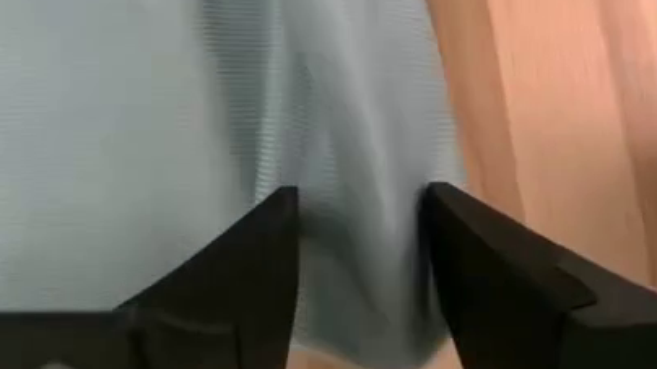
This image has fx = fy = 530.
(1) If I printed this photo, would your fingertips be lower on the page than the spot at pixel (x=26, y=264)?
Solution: No.
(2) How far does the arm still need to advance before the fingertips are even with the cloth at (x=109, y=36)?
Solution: The cloth at (x=109, y=36): 2.8 cm.
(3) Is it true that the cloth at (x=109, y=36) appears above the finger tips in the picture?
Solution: Yes.
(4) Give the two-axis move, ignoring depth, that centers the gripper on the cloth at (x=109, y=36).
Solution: Translate 5.9 cm left and 3.0 cm up.
